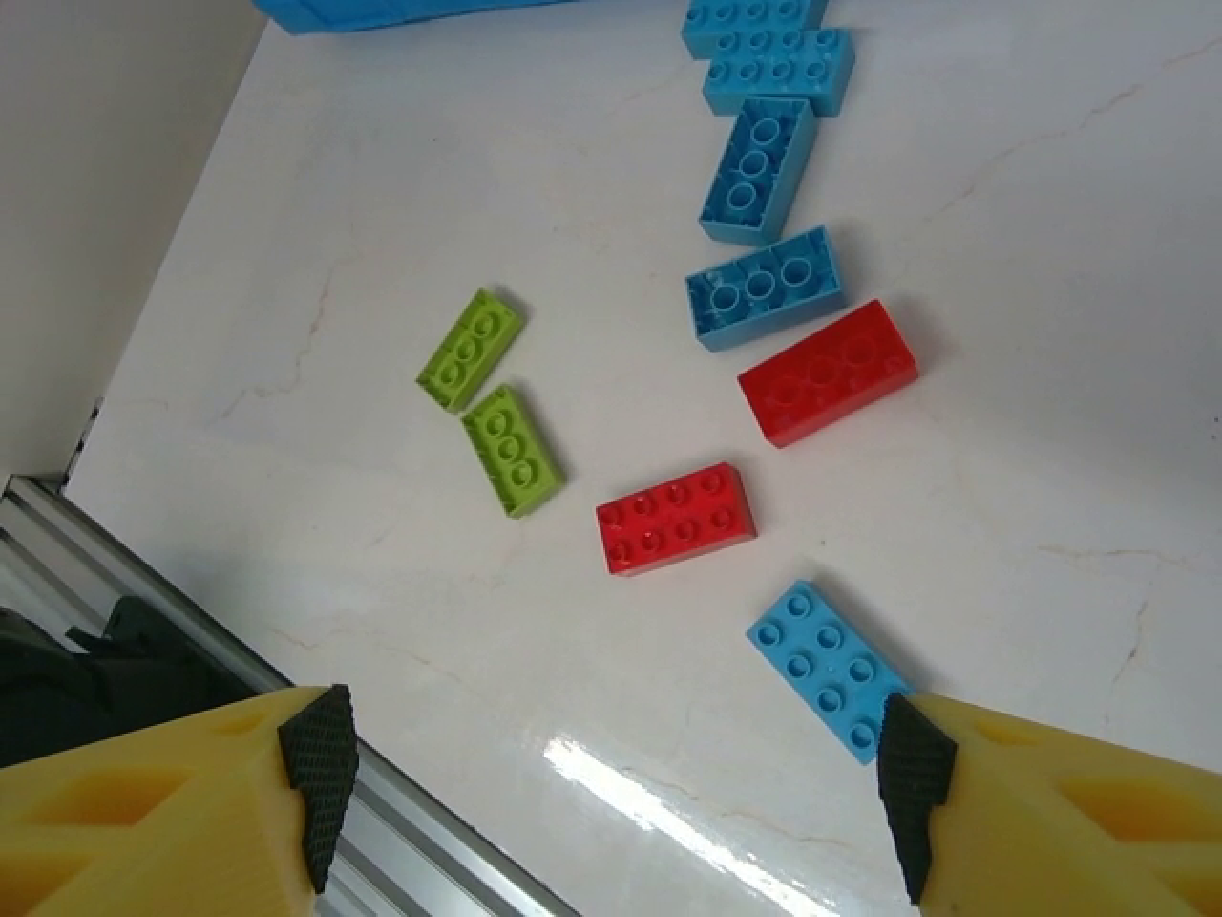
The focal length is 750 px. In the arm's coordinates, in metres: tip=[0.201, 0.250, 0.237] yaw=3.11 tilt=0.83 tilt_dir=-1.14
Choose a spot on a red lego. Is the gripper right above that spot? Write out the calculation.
Red lego: pixel (854, 362)
Going straight down, the gripper lands at: (865, 680)
Error right in the image ≈ 0.005 m
Error up in the image ≈ 0.120 m
Image right, in the arm's axes = (cos(yaw), sin(yaw)) = (cos(3.11), sin(3.11)) = (-1.000, 0.032)
Image up, in the arm's axes = (-sin(yaw), cos(yaw)) = (-0.032, -1.000)
Move = error right × image right + error up × image up = 0.005 × (-1.000, 0.032) + 0.120 × (-0.032, -1.000) = (-0.009, -0.120) m
New position = tip + move = (0.201, 0.250) + (-0.009, -0.120) = (0.192, 0.130) m
Distance to move = √((-0.009)² + (-0.120)²) = 0.120 m
Lined up (within 0.02 m)? 0.120 ≥ 0.02, so no
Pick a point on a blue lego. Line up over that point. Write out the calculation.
Blue lego: pixel (833, 669)
Going straight down, the gripper lands at: (865, 680)
Error right in the image ≈ -0.012 m
Error up in the image ≈ 0.004 m
Image right, in the arm's axes = (cos(yaw), sin(yaw)) = (cos(3.11), sin(3.11)) = (-1.000, 0.032)
Image up, in the arm's axes = (-sin(yaw), cos(yaw)) = (-0.032, -1.000)
Move = error right × image right + error up × image up = -0.012 × (-1.000, 0.032) + 0.004 × (-0.032, -1.000) = (0.012, -0.004) m
New position = tip + move = (0.201, 0.250) + (0.012, -0.004) = (0.213, 0.246) m
Distance to move = √(0.012² + (-0.004)²) = 0.013 m
Lined up before moving (within 0.02 m)? 0.013 < 0.02, so yes
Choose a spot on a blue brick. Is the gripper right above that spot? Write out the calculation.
Blue brick: pixel (808, 65)
Going straight down, the gripper lands at: (865, 680)
Error right in the image ≈ -0.002 m
Error up in the image ≈ 0.262 m
Image right, in the arm's axes = (cos(yaw), sin(yaw)) = (cos(3.11), sin(3.11)) = (-1.000, 0.032)
Image up, in the arm's axes = (-sin(yaw), cos(yaw)) = (-0.032, -1.000)
Move = error right × image right + error up × image up = -0.002 × (-1.000, 0.032) + 0.262 × (-0.032, -1.000) = (-0.006, -0.262) m
New position = tip + move = (0.201, 0.250) + (-0.006, -0.262) = (0.195, -0.012) m
Distance to move = √((-0.006)² + (-0.262)²) = 0.262 m
Lined up (within 0.02 m)? 0.262 ≥ 0.02, so no
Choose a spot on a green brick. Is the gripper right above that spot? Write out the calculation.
Green brick: pixel (461, 363)
Going straight down, the gripper lands at: (865, 680)
Error right in the image ≈ -0.200 m
Error up in the image ≈ 0.161 m
Image right, in the arm's axes = (cos(yaw), sin(yaw)) = (cos(3.11), sin(3.11)) = (-1.000, 0.032)
Image up, in the arm's axes = (-sin(yaw), cos(yaw)) = (-0.032, -1.000)
Move = error right × image right + error up × image up = -0.200 × (-1.000, 0.032) + 0.161 × (-0.032, -1.000) = (0.195, -0.167) m
New position = tip + move = (0.201, 0.250) + (0.195, -0.167) = (0.396, 0.083) m
Distance to move = √(0.195² + (-0.167)²) = 0.257 m
Lined up (within 0.02 m)? 0.257 ≥ 0.02, so no
